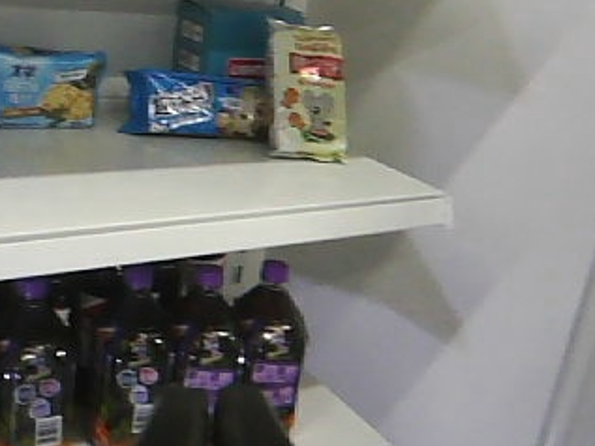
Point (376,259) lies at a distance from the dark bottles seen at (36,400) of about 66.0 centimeters.
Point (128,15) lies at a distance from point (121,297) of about 36.6 centimeters.
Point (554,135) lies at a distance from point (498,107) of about 9.5 centimeters.
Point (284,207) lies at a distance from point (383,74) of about 52.1 centimeters.
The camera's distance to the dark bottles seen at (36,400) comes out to 88.1 centimeters.
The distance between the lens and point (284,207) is 90.8 centimeters.
